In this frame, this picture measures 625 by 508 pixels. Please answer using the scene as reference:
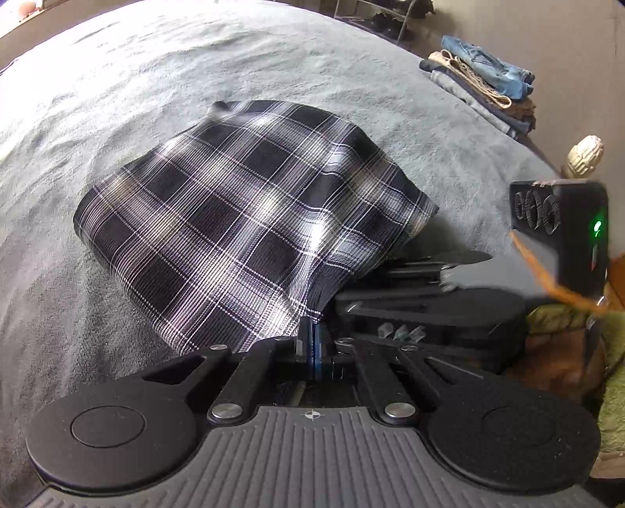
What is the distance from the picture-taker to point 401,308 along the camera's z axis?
0.458 ft

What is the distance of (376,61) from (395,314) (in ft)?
2.064

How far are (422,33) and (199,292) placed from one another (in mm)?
1911

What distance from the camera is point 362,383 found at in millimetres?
77

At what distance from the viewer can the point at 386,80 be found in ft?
1.589

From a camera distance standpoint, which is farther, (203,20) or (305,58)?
(203,20)

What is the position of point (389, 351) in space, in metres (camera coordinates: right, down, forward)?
(0.026, 0.032, 0.095)

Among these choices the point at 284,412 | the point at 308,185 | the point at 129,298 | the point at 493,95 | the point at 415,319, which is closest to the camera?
the point at 284,412

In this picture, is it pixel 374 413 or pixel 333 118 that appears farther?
pixel 333 118

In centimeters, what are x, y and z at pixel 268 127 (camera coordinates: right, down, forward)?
(-4.1, -12.1, 25.0)

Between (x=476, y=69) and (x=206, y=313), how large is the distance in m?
0.679

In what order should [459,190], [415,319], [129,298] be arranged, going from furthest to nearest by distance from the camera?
1. [459,190]
2. [129,298]
3. [415,319]

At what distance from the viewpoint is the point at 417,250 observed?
0.280 m

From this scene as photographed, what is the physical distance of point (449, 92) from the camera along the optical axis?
53.8cm

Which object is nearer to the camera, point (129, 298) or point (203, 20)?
point (129, 298)

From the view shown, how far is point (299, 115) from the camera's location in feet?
0.855

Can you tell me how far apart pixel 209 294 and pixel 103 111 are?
15.54 inches

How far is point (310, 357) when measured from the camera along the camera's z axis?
105mm

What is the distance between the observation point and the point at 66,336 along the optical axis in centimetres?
18.4

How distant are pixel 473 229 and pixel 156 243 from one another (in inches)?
12.80

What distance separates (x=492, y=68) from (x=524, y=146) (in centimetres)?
18.5

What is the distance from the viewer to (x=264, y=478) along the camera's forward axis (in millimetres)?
42

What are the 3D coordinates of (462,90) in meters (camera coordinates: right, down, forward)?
(0.336, -0.379, 0.517)
